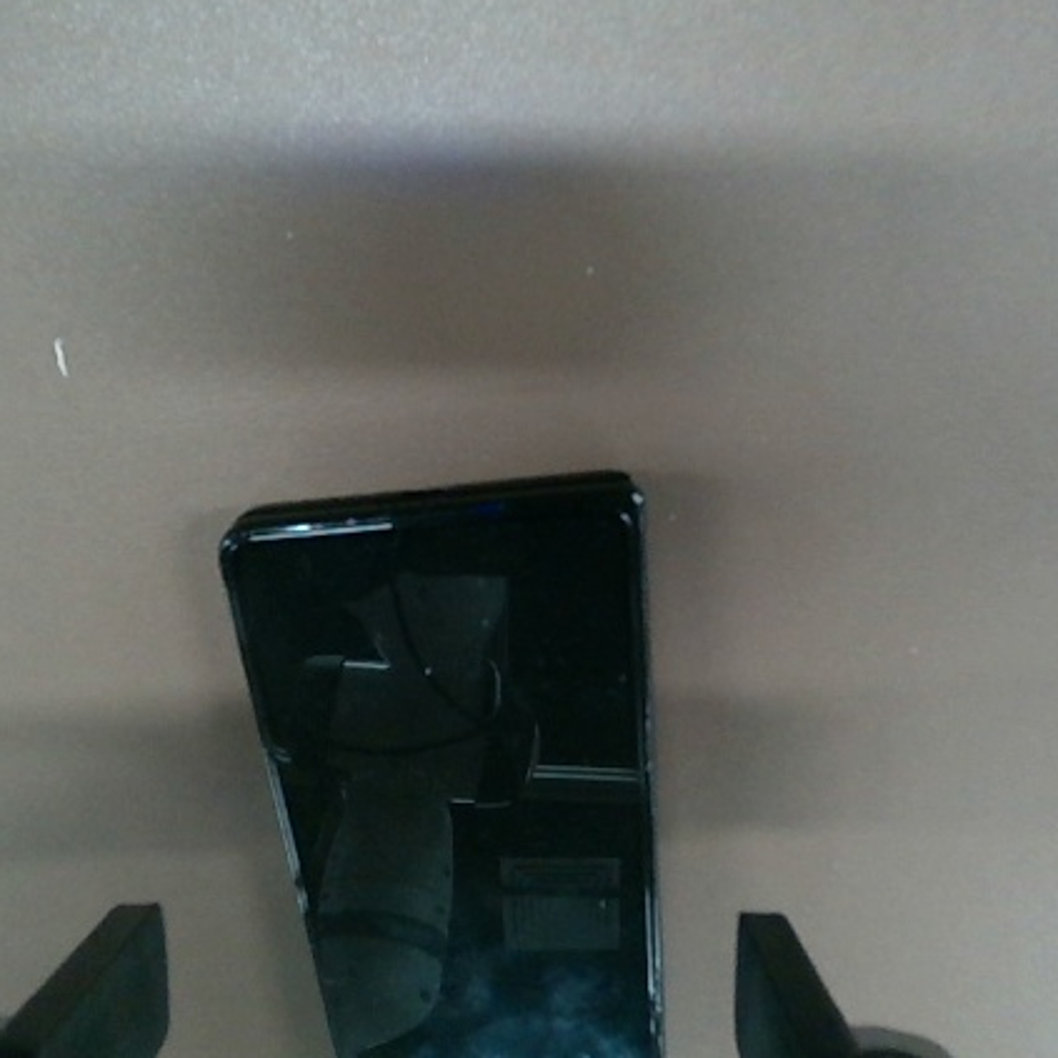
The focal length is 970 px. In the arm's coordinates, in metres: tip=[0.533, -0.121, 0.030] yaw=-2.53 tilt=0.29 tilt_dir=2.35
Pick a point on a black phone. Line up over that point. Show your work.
Black phone: pixel (458, 806)
Where the gripper would land: (460, 843)
Offset right in the picture: about 0.001 m
Offset up in the picture: about 0.008 m
Picture right, in the arm's axes = (cos(yaw), sin(yaw)) = (cos(-2.53), sin(-2.53)) = (-0.819, -0.574)
Picture up, in the arm's axes = (-sin(yaw), cos(yaw)) = (0.574, -0.819)
Move = offset right * picture right + offset up * picture up = 0.001 * (-0.819, -0.574) + 0.008 * (0.574, -0.819) = (0.004, -0.007) m
Goal = tip + move = (0.533, -0.121) + (0.004, -0.007) = (0.537, -0.128) m
Length of the move = sqrt(0.004^2 + (-0.007)^2) = 0.008 m
Lined up before moving (within 0.02 m)? 0.008 < 0.02, so yes
